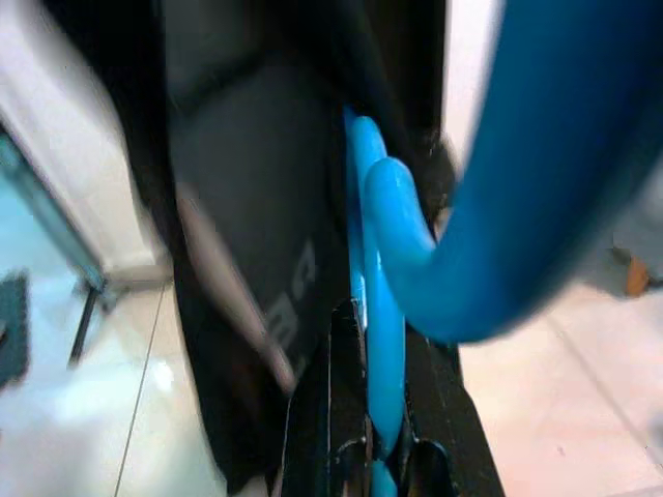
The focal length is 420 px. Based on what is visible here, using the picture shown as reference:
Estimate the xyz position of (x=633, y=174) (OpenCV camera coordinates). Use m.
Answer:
(0.039, -0.009, 0.053)

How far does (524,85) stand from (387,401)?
0.159 feet

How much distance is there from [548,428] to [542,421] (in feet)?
0.05

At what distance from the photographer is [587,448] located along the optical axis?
838 millimetres

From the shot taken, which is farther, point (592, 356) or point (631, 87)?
point (592, 356)

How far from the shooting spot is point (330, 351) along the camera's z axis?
0.253ft

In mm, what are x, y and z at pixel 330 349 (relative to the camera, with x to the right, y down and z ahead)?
(0, 20, 78)

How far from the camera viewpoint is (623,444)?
83.3 cm

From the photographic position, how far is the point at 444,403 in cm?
7.0

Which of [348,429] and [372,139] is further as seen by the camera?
[372,139]

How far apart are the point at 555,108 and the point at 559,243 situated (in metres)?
0.02

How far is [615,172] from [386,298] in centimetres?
3.5

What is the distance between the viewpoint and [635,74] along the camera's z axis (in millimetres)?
46

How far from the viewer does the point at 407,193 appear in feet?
0.22

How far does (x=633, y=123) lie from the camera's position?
0.05m

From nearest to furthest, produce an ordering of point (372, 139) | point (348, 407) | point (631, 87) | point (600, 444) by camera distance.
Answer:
point (631, 87) → point (348, 407) → point (372, 139) → point (600, 444)

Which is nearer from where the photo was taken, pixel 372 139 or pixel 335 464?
pixel 335 464

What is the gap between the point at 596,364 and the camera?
940 millimetres

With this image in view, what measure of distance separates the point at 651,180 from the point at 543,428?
3.267 feet

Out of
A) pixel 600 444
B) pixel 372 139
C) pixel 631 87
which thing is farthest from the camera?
pixel 600 444

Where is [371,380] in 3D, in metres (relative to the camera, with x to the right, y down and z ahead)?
(0.006, 0.022, 0.065)

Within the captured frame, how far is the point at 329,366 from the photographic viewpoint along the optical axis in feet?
0.24

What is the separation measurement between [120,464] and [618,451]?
3.451ft
